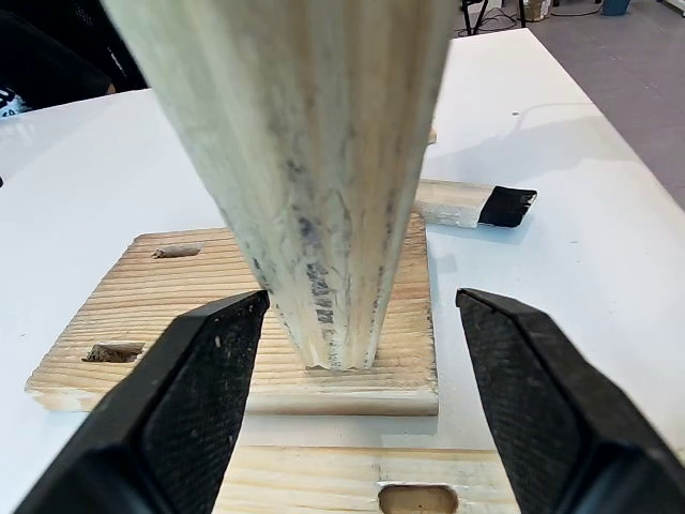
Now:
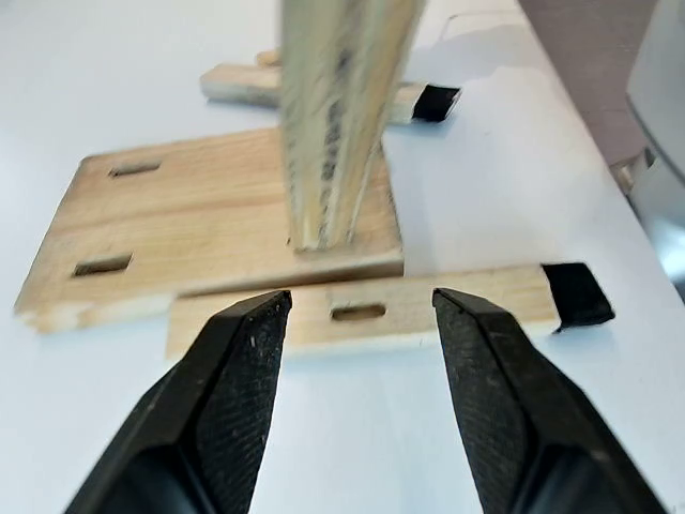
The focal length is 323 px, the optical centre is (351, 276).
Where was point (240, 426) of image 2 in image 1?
on the gripper
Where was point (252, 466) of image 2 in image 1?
on the gripper
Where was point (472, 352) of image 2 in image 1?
on the gripper
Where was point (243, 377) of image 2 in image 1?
on the gripper
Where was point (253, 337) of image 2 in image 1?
on the gripper
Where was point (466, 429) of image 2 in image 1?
on the gripper
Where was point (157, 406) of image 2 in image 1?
on the gripper
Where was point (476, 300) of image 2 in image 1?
on the gripper
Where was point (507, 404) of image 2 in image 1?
on the gripper
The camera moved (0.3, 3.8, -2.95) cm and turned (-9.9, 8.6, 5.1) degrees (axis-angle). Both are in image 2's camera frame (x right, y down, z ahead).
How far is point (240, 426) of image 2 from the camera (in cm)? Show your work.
Same point in image 1: it moves with the camera, so can't triangulate
Depth by eye ≈ 6.6 cm
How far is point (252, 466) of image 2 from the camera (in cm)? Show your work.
Same point in image 1: it moves with the camera, so can't triangulate
Depth by eye ≈ 7.2 cm
